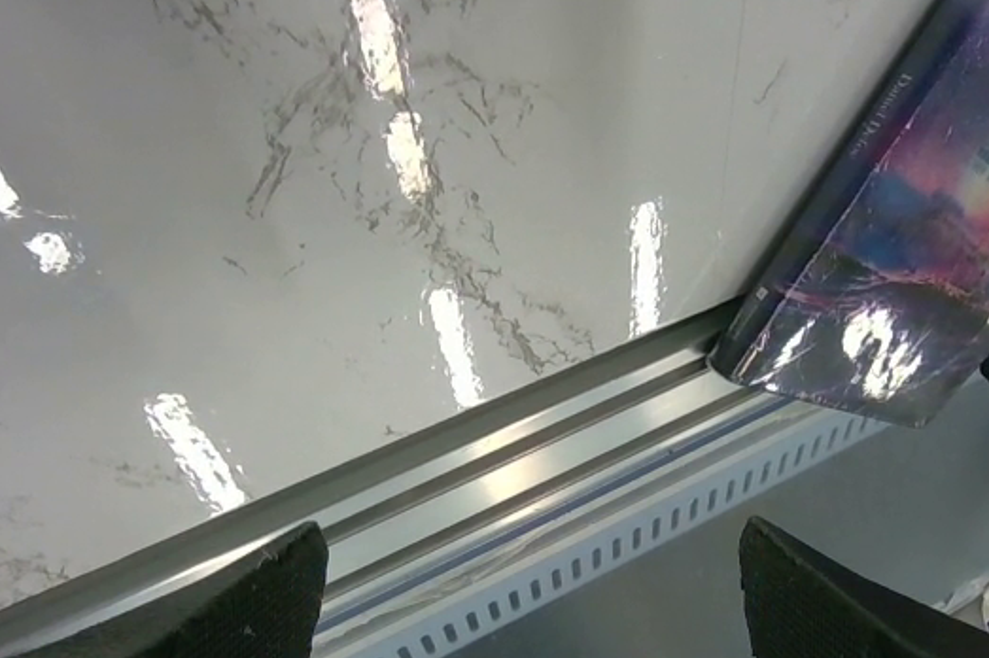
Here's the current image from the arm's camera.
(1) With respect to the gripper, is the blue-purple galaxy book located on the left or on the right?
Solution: right
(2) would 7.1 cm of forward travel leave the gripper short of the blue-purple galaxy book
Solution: yes
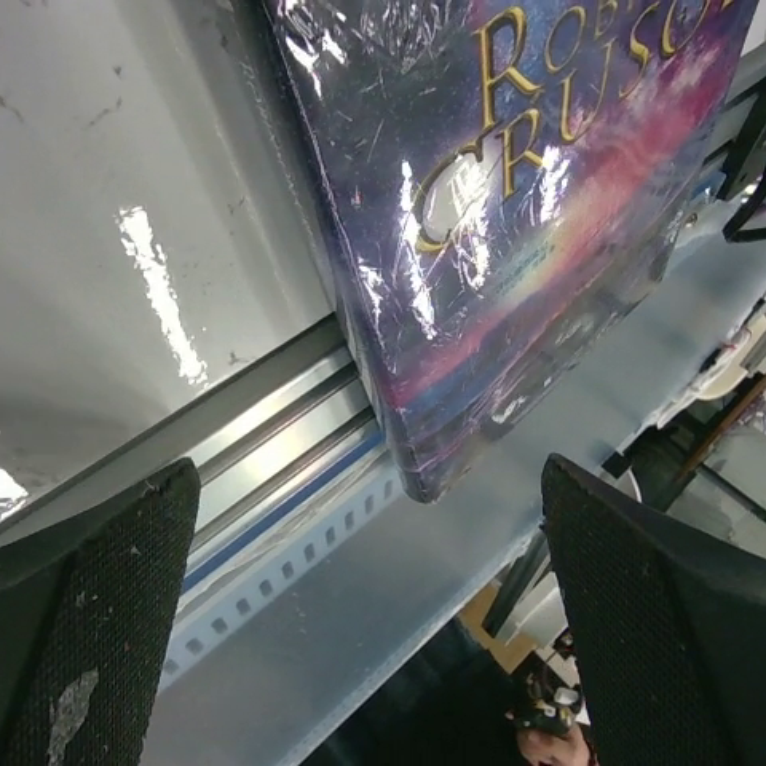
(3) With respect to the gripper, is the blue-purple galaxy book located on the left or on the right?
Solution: right
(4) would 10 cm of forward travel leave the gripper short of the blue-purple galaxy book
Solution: no
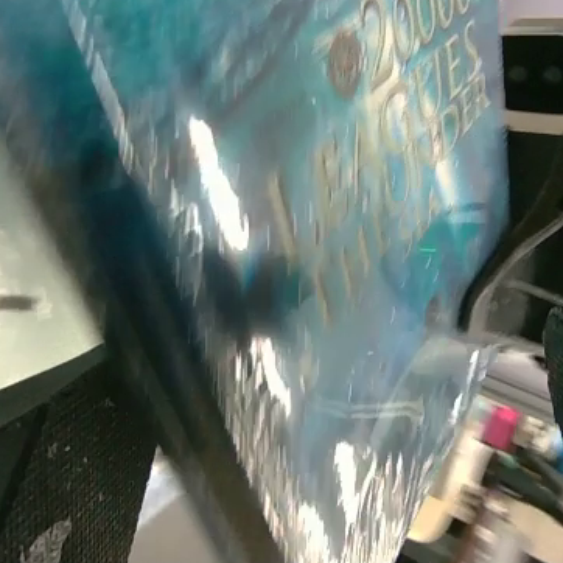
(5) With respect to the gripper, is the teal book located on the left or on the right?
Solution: left
